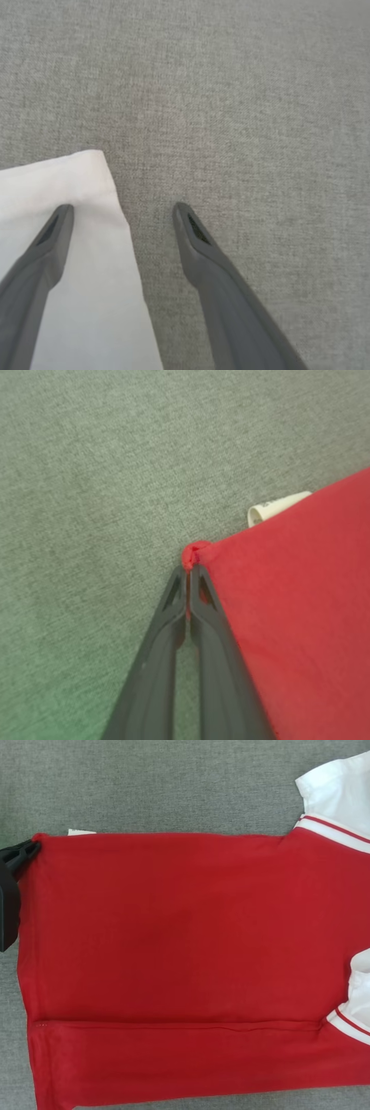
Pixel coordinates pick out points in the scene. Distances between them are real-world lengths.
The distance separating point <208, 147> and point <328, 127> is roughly 7.1 cm.
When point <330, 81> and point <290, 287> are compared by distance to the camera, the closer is point <290, 287>.
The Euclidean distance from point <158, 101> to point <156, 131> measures 1.7 cm.
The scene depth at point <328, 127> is 16.1 cm.
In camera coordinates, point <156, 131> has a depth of 13.6 cm.
